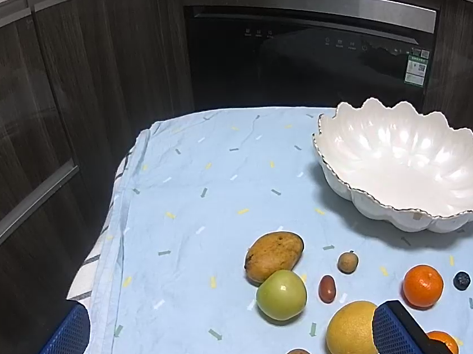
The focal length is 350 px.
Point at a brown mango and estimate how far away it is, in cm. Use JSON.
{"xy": [274, 255], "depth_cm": 34.6}
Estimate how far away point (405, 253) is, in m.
0.374
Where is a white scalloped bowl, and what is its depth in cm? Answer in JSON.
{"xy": [409, 163], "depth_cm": 49.5}
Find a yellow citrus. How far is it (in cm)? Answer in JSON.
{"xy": [350, 333], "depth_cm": 26.1}
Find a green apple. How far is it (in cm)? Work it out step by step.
Position in the image: (281, 294)
Edge pixels: (263, 315), (301, 279)
Apparent span = sqrt((301 - 263)^2 + (315 - 279)^2) = 52 px
Physical span ≈ 4.8 cm
Depth = focal length * physical span / apparent span = 350 * 4.8 / 52 = 32.3 cm
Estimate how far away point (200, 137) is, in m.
0.575
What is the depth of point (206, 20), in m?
0.746
